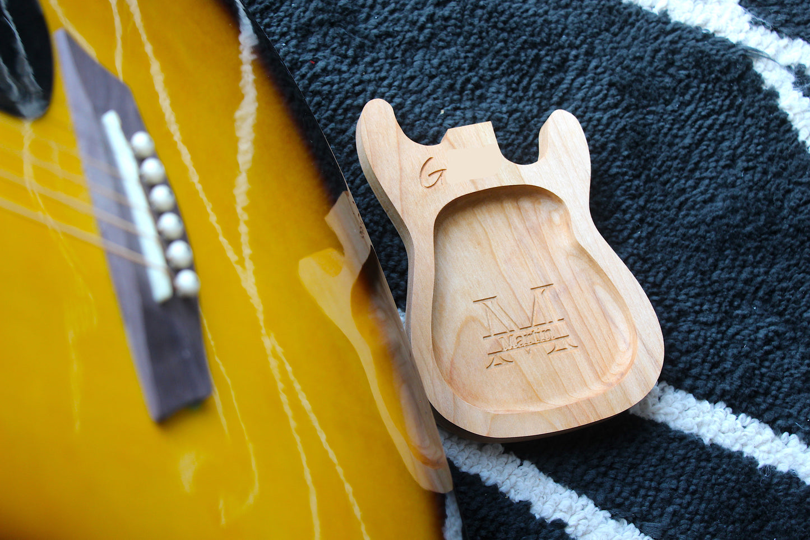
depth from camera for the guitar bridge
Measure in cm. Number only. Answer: 26.4
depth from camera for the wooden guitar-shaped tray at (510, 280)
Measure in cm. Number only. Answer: 37.5
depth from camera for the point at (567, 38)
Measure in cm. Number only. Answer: 43.3
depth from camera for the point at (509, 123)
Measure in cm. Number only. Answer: 42.0
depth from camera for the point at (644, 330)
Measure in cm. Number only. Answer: 37.3
